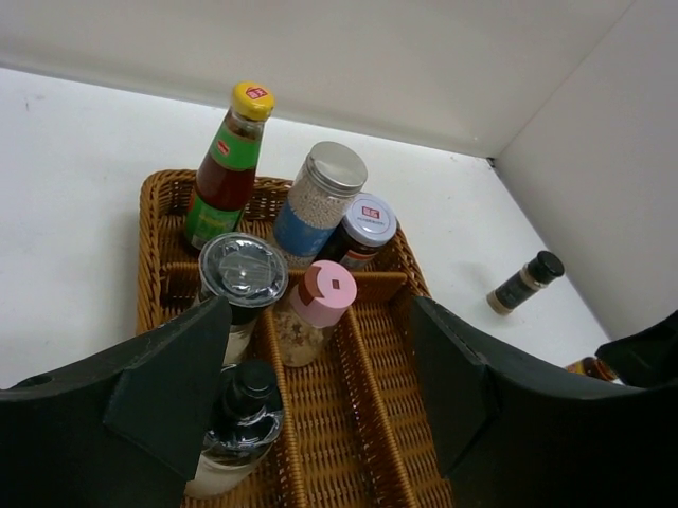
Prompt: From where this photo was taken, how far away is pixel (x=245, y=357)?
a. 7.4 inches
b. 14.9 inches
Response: b.

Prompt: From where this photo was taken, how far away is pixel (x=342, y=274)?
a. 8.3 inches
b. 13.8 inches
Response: b.

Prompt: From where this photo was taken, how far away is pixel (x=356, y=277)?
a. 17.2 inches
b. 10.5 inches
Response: a.

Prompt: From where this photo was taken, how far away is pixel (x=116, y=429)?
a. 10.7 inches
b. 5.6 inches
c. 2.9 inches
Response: c.

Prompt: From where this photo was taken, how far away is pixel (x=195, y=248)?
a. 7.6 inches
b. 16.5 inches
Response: b.

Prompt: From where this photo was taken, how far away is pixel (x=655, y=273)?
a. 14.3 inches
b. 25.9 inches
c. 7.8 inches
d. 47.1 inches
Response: b.

